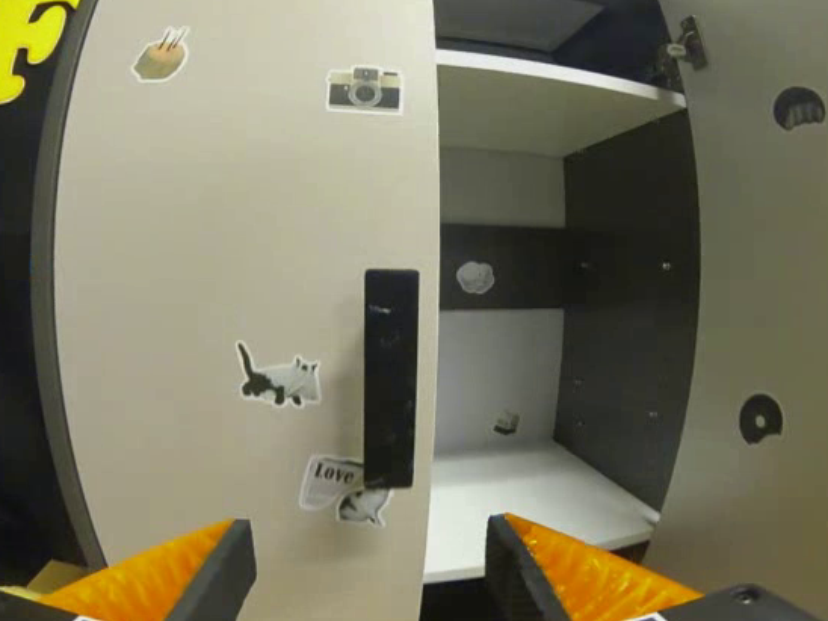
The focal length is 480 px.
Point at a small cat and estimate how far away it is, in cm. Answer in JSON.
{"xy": [289, 380], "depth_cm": 28.5}
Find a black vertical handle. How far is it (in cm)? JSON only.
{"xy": [390, 387], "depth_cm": 25.7}
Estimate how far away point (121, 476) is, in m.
0.28
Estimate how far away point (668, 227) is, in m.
0.39
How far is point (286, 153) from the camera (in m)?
0.28
